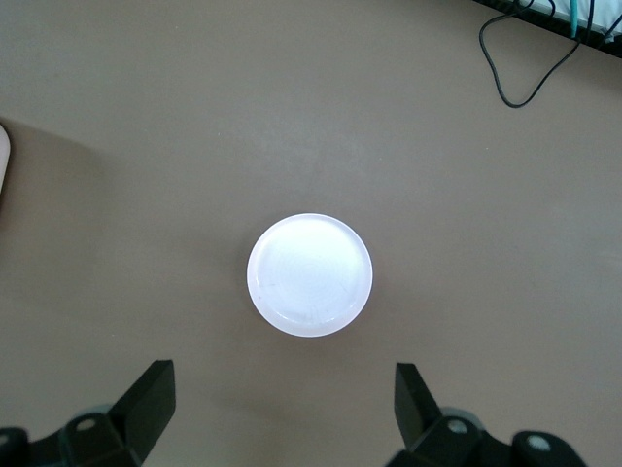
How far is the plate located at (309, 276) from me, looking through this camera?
roughly 0.567 meters

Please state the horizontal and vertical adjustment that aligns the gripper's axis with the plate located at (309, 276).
0.009 meters to the right, 0.050 meters down

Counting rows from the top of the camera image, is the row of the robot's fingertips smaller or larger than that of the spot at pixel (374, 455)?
smaller

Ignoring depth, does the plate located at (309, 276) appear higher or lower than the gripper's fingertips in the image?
higher

